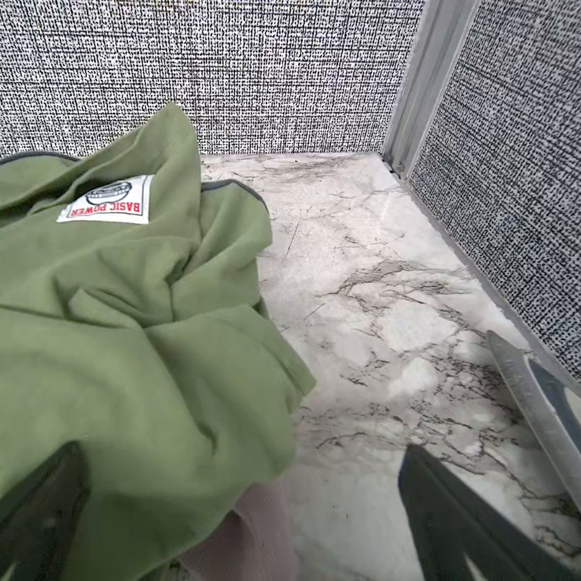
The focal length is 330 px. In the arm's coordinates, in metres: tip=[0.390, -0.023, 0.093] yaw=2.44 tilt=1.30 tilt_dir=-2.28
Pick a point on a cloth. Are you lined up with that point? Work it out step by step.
Cloth: pixel (246, 551)
Going straight down, the gripper lands at: (240, 464)
Error right in the picture ≈ 0.004 m
Error up in the picture ≈ -0.009 m
Picture right, in the arm's axes = (cos(yaw), sin(yaw)) = (cos(2.44), sin(2.44)) = (-0.764, 0.645)
Picture up, in the arm's axes = (-sin(yaw), cos(yaw)) = (-0.645, -0.764)
Move = error right * picture right + error up * picture up = 0.004 * (-0.764, 0.645) + (-0.009) * (-0.645, -0.764) = (0.003, 0.009) m
New position = tip + move = (0.390, -0.023) + (0.003, 0.009) = (0.393, -0.014) m
Length of the move = sqrt(0.003^2 + 0.009^2) = 0.009 m
Lined up (within 0.02 m)? 0.009 < 0.02, so yes
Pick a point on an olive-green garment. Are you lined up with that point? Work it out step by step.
Olive-green garment: pixel (13, 333)
Going straight down, the gripper lands at: (240, 464)
Error right in the picture ≈ -0.064 m
Error up in the picture ≈ 0.023 m
Picture right, in the arm's axes = (cos(yaw), sin(yaw)) = (cos(2.44), sin(2.44)) = (-0.764, 0.645)
Picture up, in the arm's axes = (-sin(yaw), cos(yaw)) = (-0.645, -0.764)
Move = error right * picture right + error up * picture up = -0.064 * (-0.764, 0.645) + 0.023 * (-0.645, -0.764) = (0.034, -0.059) m
New position = tip + move = (0.390, -0.023) + (0.034, -0.059) = (0.424, -0.082) m
Length of the move = sqrt(0.034^2 + (-0.059)^2) = 0.068 m
Lined up (within 0.02 m)? 0.068 >= 0.02, so no
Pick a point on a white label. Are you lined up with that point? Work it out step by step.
White label: pixel (114, 202)
Going straight down, the gripper lands at: (240, 464)
Error right in the picture ≈ -0.058 m
Error up in the picture ≈ 0.099 m
Picture right, in the arm's axes = (cos(yaw), sin(yaw)) = (cos(2.44), sin(2.44)) = (-0.764, 0.645)
Picture up, in the arm's axes = (-sin(yaw), cos(yaw)) = (-0.645, -0.764)
Move = error right * picture right + error up * picture up = -0.058 * (-0.764, 0.645) + 0.099 * (-0.645, -0.764) = (-0.020, -0.113) m
New position = tip + move = (0.390, -0.023) + (-0.020, -0.113) = (0.370, -0.136) m
Length of the move = sqrt((-0.020)^2 + (-0.113)^2) = 0.115 m
Lined up (within 0.02 m)? 0.115 >= 0.02, so no
